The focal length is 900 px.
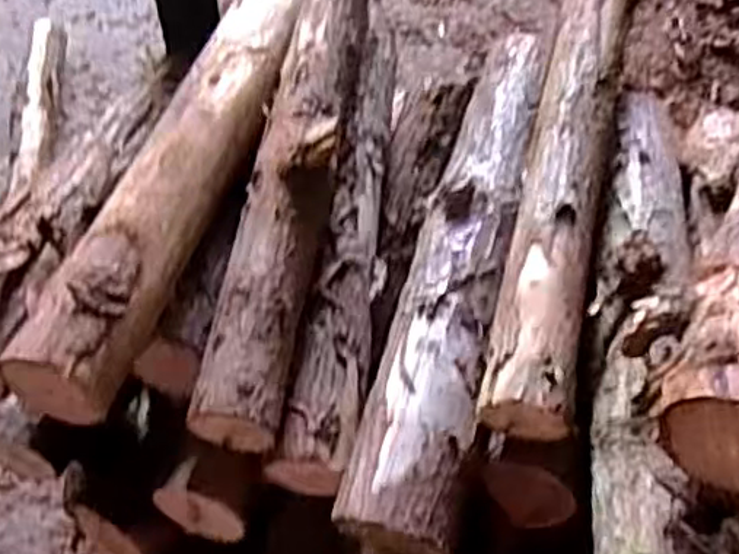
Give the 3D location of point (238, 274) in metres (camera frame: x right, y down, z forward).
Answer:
(-0.108, -0.002, 0.735)

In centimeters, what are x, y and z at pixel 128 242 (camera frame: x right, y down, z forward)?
(-18.6, -2.6, 68.9)

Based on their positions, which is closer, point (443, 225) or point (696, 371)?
point (696, 371)

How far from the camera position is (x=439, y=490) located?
0.65m

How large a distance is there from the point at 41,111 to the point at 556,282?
125.6 centimetres

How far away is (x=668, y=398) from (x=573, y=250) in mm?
180

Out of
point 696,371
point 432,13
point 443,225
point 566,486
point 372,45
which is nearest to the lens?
point 696,371

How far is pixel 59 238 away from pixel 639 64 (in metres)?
1.40

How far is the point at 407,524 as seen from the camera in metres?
0.63

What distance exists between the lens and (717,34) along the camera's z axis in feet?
6.09

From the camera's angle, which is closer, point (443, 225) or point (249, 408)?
point (249, 408)

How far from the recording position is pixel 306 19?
2.894ft

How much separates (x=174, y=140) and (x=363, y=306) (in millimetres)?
217

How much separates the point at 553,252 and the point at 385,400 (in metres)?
0.17

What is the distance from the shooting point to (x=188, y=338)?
0.73 metres

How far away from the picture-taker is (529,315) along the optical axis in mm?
676

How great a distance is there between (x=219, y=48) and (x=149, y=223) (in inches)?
10.00

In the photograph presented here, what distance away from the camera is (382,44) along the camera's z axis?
3.114ft

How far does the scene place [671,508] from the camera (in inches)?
23.44

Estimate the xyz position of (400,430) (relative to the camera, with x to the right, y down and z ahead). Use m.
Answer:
(0.023, 0.114, 0.672)

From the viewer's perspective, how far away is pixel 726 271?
62.8 centimetres

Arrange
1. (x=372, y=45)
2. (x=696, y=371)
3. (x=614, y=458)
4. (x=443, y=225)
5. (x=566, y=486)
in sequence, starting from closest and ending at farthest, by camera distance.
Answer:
(x=696, y=371)
(x=614, y=458)
(x=566, y=486)
(x=443, y=225)
(x=372, y=45)
